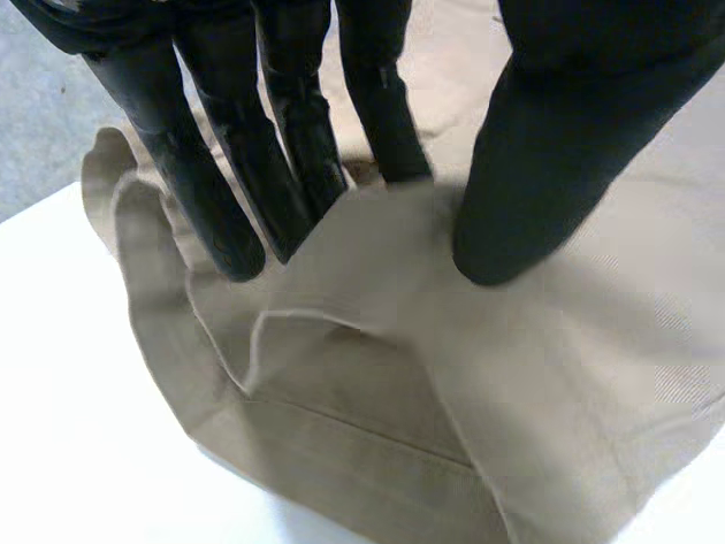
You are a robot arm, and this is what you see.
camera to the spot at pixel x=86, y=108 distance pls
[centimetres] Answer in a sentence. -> It's about 59.4 cm away.
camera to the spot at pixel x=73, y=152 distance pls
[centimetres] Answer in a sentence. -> It's about 60.6 cm away.
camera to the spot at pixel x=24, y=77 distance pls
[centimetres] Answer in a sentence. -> It's about 55.0 cm away.
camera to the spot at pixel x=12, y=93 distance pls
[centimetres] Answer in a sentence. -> It's about 55.0 cm away.
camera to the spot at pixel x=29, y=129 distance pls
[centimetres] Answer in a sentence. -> It's about 57.2 cm away.
